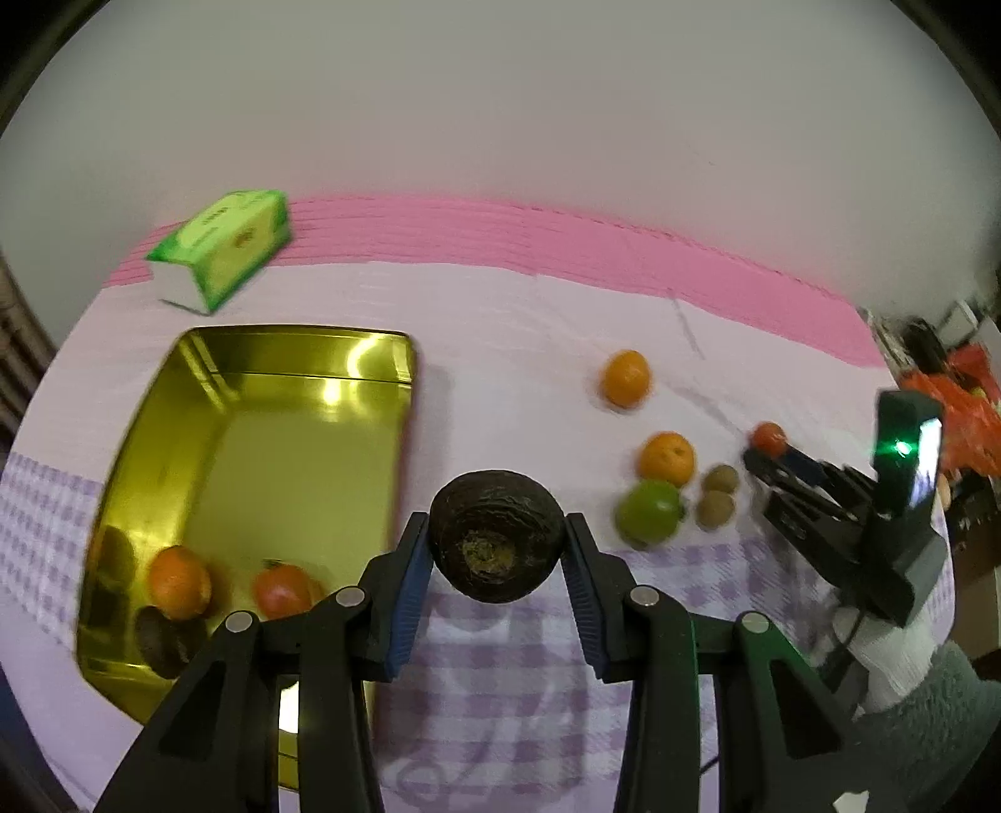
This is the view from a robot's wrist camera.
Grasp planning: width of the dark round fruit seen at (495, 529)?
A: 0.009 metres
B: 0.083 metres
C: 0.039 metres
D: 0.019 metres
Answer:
C
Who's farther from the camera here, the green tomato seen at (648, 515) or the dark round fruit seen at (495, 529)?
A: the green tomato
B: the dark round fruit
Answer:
A
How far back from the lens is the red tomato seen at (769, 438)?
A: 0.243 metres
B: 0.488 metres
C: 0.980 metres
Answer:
A
